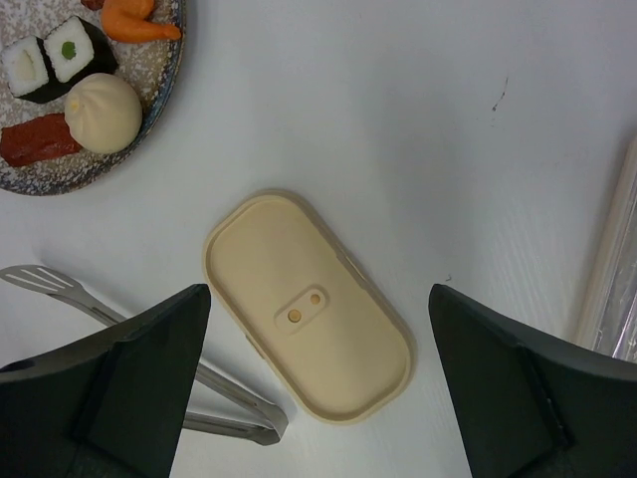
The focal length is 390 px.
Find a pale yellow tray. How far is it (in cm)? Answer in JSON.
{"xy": [280, 271], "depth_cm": 29.8}
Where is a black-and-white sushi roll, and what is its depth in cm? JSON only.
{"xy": [78, 49], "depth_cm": 29.3}
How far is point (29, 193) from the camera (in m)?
0.327
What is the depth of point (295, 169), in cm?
29.7
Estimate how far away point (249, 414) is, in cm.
32.1
